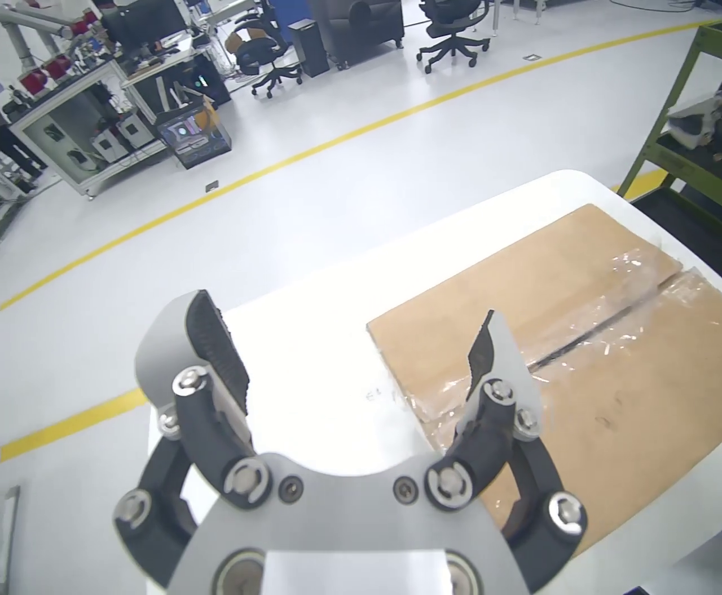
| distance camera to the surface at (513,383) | 8.8cm |
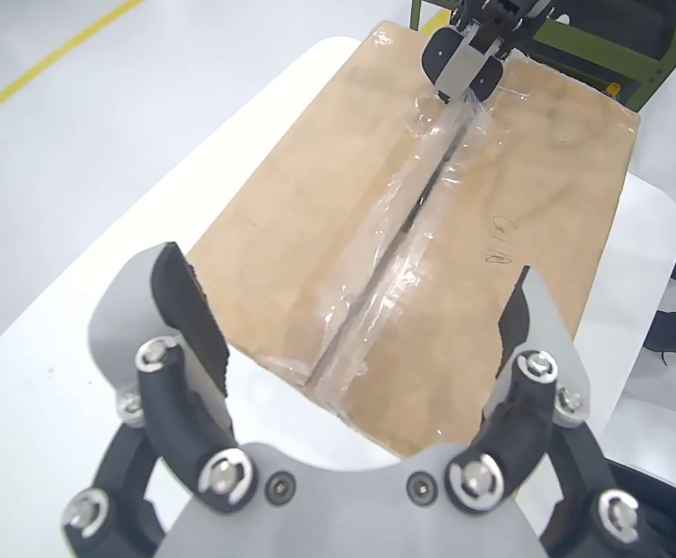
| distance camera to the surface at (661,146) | 107.5cm |
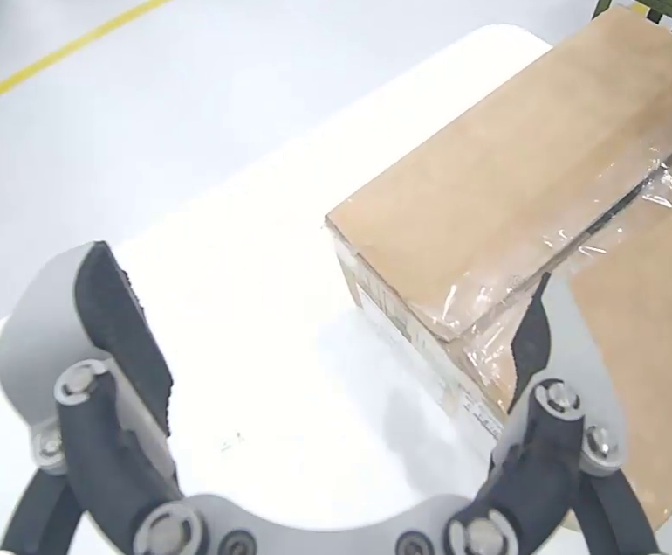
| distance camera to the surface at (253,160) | 133.7cm |
